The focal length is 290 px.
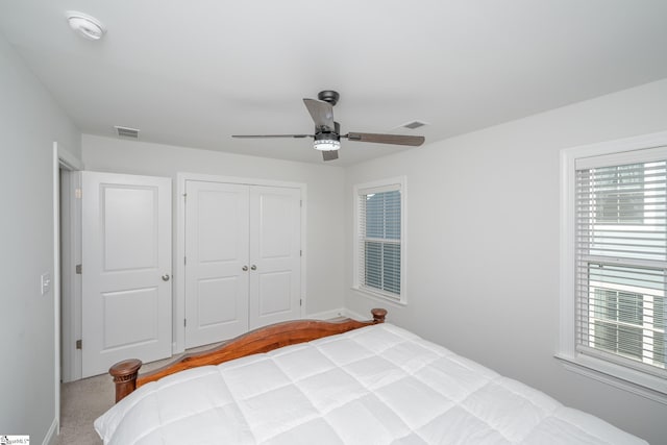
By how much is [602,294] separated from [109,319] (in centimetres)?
437

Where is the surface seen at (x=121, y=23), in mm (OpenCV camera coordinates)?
(-955, -896, 1294)

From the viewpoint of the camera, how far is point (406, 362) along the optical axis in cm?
167

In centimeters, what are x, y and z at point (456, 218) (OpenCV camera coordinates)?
(129, -4, 300)

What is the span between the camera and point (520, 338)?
2.46 m

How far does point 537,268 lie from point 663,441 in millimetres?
1196

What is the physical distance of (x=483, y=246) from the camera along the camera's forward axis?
2.77 meters

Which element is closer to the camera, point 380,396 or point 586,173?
point 380,396

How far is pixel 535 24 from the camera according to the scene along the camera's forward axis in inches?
51.9

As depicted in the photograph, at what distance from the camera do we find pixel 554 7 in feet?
3.99

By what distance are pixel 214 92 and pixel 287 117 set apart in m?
0.61

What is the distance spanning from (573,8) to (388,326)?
2.05m

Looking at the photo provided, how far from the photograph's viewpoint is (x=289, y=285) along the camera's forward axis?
4.14m

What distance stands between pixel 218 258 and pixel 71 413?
1816 millimetres

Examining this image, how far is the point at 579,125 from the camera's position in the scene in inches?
83.8

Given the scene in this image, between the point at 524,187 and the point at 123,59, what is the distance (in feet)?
9.76

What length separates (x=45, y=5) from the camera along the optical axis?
1190mm

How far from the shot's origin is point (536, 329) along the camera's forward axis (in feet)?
7.74

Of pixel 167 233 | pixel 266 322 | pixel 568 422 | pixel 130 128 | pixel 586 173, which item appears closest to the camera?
pixel 568 422

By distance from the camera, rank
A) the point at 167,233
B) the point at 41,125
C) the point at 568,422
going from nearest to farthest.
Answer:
the point at 568,422, the point at 41,125, the point at 167,233

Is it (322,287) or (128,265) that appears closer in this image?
(128,265)

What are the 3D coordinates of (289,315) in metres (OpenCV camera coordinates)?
(-0.64, 1.33, 4.13)
